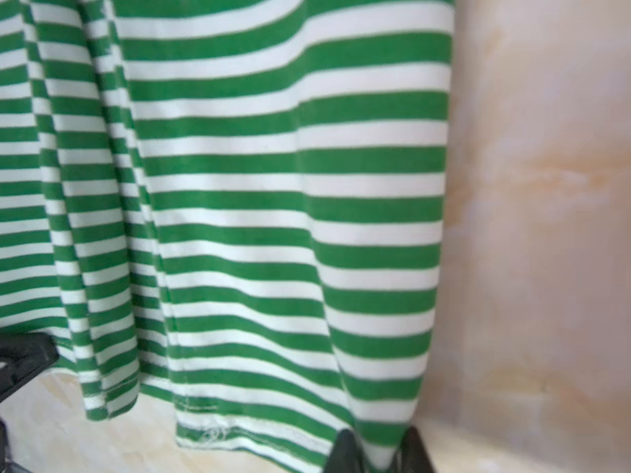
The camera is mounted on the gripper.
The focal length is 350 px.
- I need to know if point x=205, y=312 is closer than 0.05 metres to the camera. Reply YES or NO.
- NO
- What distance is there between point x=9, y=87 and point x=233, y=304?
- ~0.110 metres
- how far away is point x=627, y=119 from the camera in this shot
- Its depth is about 0.060 metres.
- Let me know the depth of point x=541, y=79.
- About 0.066 metres.
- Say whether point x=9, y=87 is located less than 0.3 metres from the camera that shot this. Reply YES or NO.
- YES
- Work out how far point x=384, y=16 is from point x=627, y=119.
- approx 0.052 metres
